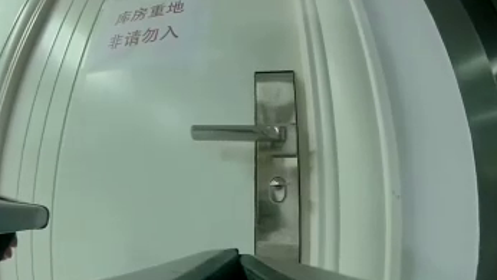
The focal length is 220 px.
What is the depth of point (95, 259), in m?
0.331
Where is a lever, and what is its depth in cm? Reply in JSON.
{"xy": [236, 132], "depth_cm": 28.8}
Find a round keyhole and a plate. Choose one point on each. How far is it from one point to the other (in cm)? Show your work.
Round keyhole: pixel (277, 191), depth ≈ 32.4 cm
Plate: pixel (275, 161), depth ≈ 33.5 cm
Offset across the image ≈ 4.6 cm
Depth offset = 33.5 − 32.4 = 1.1 cm
Total distance = √(offset across the image² + depth offset²) = √(4.6² + 1.1²) = 4.7 cm
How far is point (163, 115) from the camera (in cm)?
38.2
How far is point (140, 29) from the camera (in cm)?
44.0
